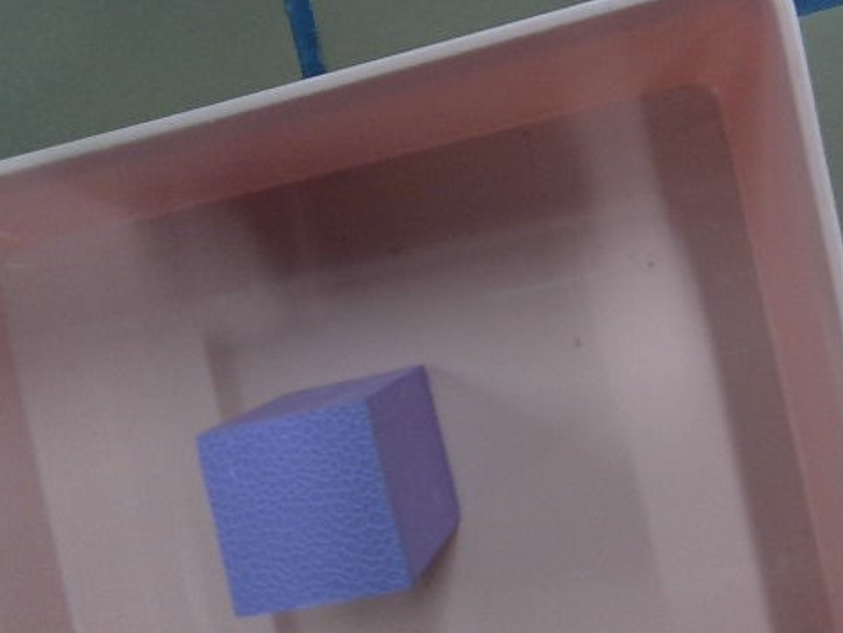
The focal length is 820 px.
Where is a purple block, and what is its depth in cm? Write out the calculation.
Position in the image: (333, 502)
Edge pixels: (215, 521), (449, 467)
Apparent span = sqrt((449 - 215)**2 + (521 - 467)**2) = 240 px
Actual span ~ 8.3 cm
Depth = focal length * actual span / apparent span = 820 * 8.3 / 240 = 28.4 cm
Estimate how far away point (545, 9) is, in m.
0.312
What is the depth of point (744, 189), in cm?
29.6
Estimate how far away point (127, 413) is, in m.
0.337
